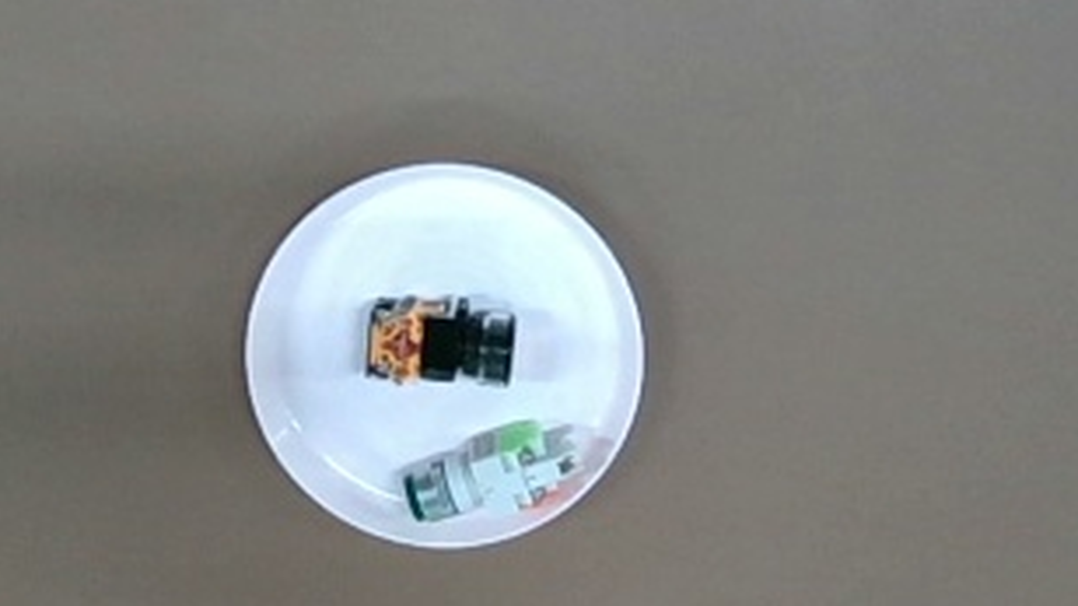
Q: From this photo, how wide is the white plate at [435, 232]?
A: 18.4 cm
Q: Can you tell how far the white plate at [435, 232] is from the camera?
A: 63.1 cm
